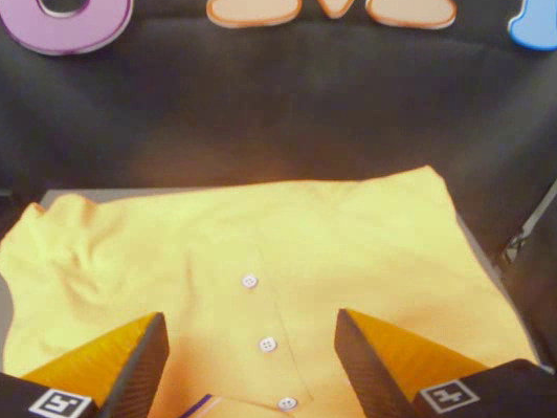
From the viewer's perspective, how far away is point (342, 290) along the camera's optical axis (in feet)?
0.65

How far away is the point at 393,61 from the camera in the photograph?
42.9 centimetres

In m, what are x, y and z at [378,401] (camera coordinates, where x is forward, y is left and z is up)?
(0.094, -0.034, -0.075)

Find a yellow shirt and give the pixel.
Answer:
[247, 284]

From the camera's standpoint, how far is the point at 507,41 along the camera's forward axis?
391mm

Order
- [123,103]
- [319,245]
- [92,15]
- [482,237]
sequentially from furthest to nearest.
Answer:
[482,237] → [123,103] → [92,15] → [319,245]

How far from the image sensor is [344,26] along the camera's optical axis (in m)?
0.39

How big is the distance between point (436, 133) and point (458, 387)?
54.6cm

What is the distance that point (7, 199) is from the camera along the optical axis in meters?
0.28

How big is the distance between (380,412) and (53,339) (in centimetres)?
16.9

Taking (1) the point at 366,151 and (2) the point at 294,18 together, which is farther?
(1) the point at 366,151

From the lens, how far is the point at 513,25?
0.37 meters

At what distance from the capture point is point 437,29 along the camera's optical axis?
38.7 centimetres

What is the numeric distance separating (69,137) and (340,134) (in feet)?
1.53

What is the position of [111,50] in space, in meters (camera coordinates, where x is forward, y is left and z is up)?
(0.400, 0.238, 0.257)

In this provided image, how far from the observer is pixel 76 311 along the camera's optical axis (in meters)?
0.17

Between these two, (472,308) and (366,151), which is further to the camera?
(366,151)

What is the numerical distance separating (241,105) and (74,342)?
0.43 meters
